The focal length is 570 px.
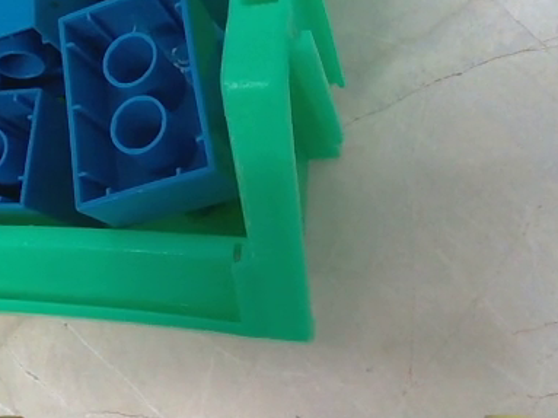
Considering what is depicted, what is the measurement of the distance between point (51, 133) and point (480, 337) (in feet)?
0.401

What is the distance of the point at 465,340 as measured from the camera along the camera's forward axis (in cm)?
14.7

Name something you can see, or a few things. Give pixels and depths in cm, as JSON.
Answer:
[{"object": "desk", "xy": [485, 242], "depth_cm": 15.2}]

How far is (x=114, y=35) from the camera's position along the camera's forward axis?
137 millimetres

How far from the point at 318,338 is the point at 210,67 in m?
0.078

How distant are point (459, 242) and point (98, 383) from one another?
113 mm

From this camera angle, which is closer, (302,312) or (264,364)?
(302,312)

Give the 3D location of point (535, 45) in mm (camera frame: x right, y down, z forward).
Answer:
(70, -44, 161)

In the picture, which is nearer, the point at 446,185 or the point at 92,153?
the point at 92,153

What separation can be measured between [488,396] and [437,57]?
0.093 metres

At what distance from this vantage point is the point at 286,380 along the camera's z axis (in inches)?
6.14

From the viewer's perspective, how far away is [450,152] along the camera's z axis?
0.525ft

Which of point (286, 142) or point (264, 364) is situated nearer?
point (286, 142)

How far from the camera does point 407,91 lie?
0.550ft

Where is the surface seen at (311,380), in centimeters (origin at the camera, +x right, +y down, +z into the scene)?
(0.9, 4.7, 15.4)

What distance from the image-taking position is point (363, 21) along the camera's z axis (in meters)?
0.176

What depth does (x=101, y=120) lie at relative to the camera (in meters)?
0.130

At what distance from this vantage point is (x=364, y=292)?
0.514ft
